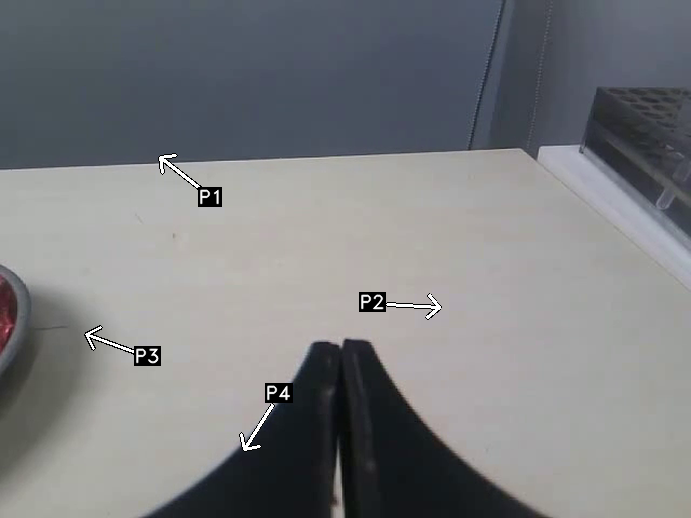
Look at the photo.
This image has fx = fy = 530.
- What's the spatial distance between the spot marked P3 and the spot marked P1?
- Just about 54.2cm.
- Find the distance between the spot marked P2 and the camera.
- About 43.3cm.
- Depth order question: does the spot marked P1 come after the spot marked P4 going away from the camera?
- Yep
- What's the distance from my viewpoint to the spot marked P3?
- Somewhere near 39.8cm.
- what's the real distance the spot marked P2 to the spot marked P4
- Roughly 37.1cm.
